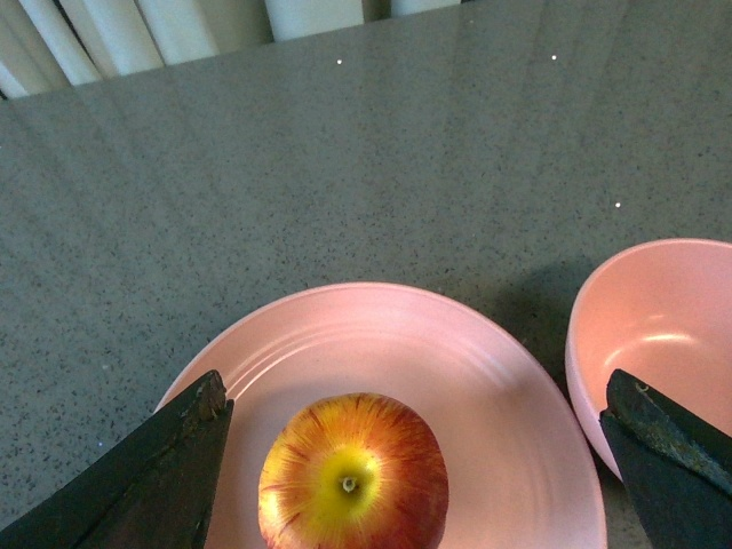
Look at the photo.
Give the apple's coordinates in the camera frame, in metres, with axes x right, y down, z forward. [-0.003, 0.066, 0.152]
